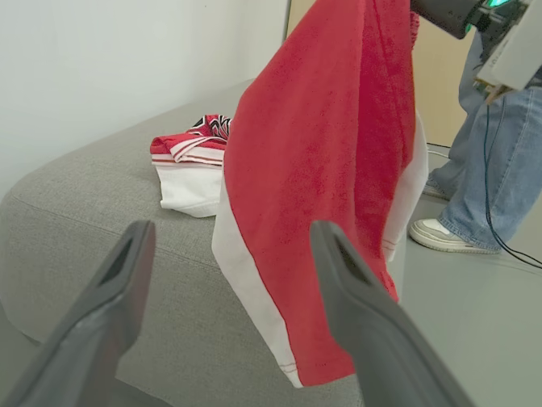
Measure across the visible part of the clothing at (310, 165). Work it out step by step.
Real size ≈ 15.2 cm
Opposite edges: (228, 148), (421, 188)
Size in the image = sqrt((421 - 228)^2 + (188 - 148)^2) = 197 px
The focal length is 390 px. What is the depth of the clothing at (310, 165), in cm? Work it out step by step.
Depth = focal length * real size / size in the image = 390 * 15.2 / 197 = 30.1 cm
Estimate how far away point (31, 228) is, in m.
0.531
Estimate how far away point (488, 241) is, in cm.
111.0
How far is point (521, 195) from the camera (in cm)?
98.0
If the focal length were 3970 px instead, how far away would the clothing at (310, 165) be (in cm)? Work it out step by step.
Depth = focal length * real size / size in the image = 3970 * 15.2 / 197 = 306.3 cm
